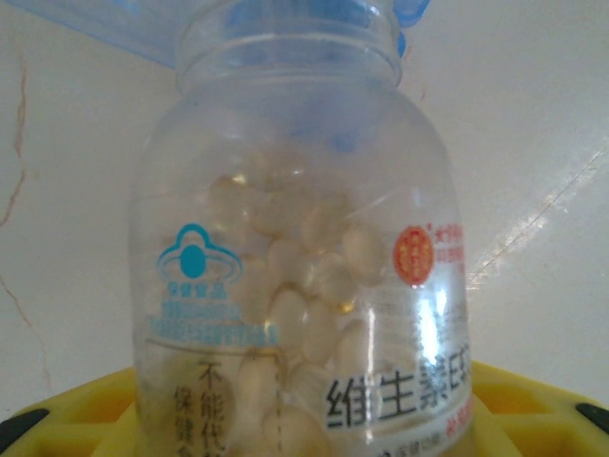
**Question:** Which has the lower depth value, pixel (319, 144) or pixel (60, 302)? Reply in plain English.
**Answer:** Pixel (319, 144), it seems.

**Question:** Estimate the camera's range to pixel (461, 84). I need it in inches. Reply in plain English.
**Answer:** Pixel (461, 84) sits about 4.0 in away.

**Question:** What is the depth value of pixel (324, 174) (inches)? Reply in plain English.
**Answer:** Roughly 2.4 in.

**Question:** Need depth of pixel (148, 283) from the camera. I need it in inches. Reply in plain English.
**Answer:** I'd estimate 2.5 in.

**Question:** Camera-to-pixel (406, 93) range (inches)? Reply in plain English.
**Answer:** 4.1 in or so.

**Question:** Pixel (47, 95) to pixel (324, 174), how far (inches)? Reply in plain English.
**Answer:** 3.9 in

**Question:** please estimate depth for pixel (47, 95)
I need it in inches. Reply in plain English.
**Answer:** That's 4.3 in.

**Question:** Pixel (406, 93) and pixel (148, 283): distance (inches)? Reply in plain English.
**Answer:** ~3.3 in

